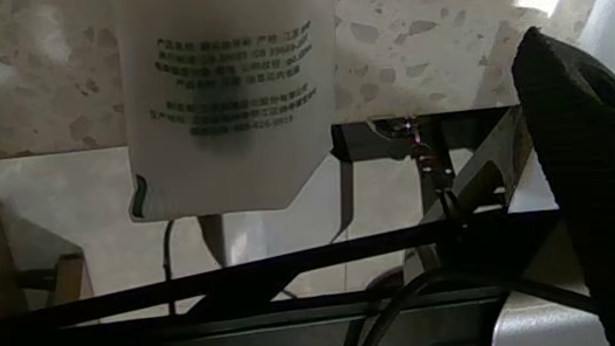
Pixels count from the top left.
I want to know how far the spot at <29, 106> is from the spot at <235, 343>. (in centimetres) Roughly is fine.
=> 18 cm
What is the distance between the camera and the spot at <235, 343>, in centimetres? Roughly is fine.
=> 29 cm
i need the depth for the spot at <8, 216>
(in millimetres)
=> 1268 mm
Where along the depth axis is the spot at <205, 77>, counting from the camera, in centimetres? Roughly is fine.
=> 11 cm
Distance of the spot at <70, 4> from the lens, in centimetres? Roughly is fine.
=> 12 cm
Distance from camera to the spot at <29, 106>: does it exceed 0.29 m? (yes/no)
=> no
